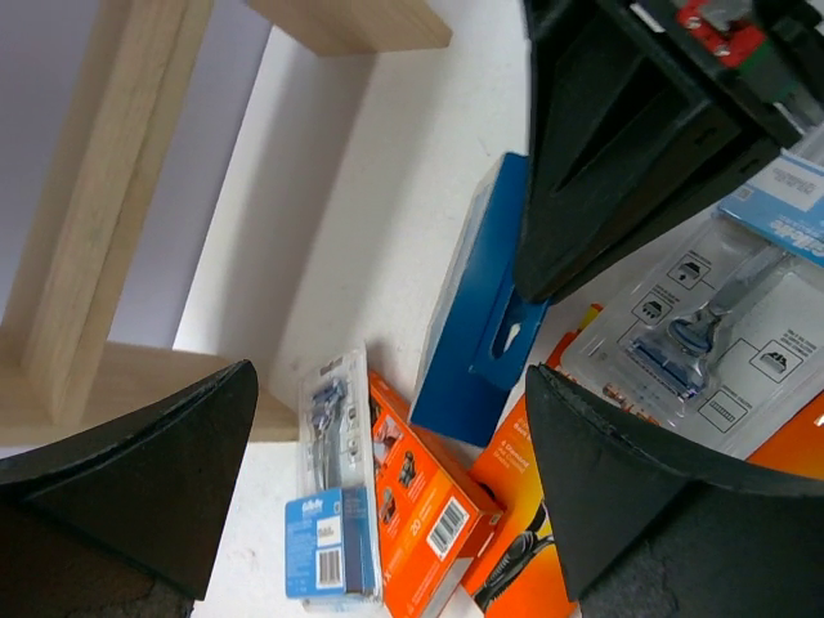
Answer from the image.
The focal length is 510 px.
After a pan to centre the Gillette blister pack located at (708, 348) that goes twice as far as needed, on which side of centre does the Gillette blister pack end up, right or left?
Answer: left
Which direction, right or left, do you sweep the Gillette blister pack to get it closer to the gripper, as the camera sees it?
Answer: left
